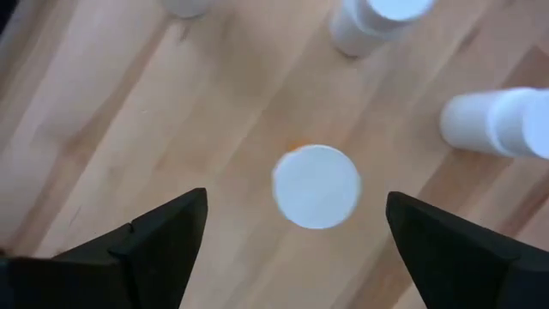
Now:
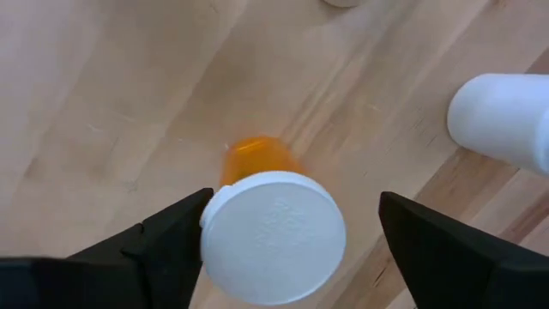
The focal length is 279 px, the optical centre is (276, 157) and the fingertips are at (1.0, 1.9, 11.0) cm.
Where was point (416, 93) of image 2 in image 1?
[414, 110]
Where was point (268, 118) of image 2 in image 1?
[312, 129]
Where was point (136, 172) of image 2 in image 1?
[222, 166]
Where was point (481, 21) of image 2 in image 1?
[457, 58]
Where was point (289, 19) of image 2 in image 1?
[323, 65]
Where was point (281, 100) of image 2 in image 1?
[321, 118]
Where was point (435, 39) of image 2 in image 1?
[423, 72]
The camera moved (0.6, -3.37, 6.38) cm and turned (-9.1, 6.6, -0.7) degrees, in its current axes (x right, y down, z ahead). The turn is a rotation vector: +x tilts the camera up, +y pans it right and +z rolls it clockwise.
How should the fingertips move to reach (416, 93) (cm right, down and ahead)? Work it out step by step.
Same point in image 1: (414, 110)
Lens distortion: small
Corrected for the turn = (414, 110) rotated by (9.1, -6.6, 0.7) degrees = (381, 68)
Parallax in x = 381 - 416 = -35 px
Pixels from centre = 381 - 276 = 105 px
Depth = (focal length * move right - pixels from centre * move ahead) / parallax = (279 * 0.6 - 105 * 6.38) / (-35) = (167.4 - 669.9) / (-35) = -502.5 / (-35) = 14.4 cm
Right of the camera = (x - centre x) * depth / focal length = (416 - 276) * 14.4 / 279 = 7.2 cm
Down from the camera = (y - centre y) * depth / focal length = (93 - 157) * 14.4 / 279 = -3.3 cm
Offset = (right, down, depth) - fingertips = (7.2, -3.3, 14.4) - (1.0, 1.9, 11.0) = (6.2, -5.2, 3.4) cm
Is that point where the fingertips would close? no
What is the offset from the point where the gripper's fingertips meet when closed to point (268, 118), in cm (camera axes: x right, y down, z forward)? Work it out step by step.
Same point in image 1: (312, 129)
Lens distortion: small
Corrected for the turn = (312, 129) rotated by (9.1, -6.6, 0.7) degrees = (281, 84)
Parallax in y = 84 - 118 = -34 px
Pixels from centre = 84 - 157 = -73 px
Depth = (focal length * move down - pixels from centre * move ahead) / parallax = (279 * (-3.37) - (-73) * 6.38) / (-34) = (-940.23 - (-465.74)) / (-34) = -474.49 / (-34) = 14.0 cm
Right of the camera = (x - centre x) * depth / focal length = (268 - 276) * 14.0 / 279 = -0.4 cm
Down from the camera = (y - centre y) * depth / focal length = (118 - 157) * 14.0 / 279 = -2.0 cm
Offset = (right, down, depth) - fingertips = (-0.4, -2.0, 14.0) - (1.0, 1.9, 11.0) = (-1.4, -3.9, 3.0) cm
Is that point where the fingertips would close? no
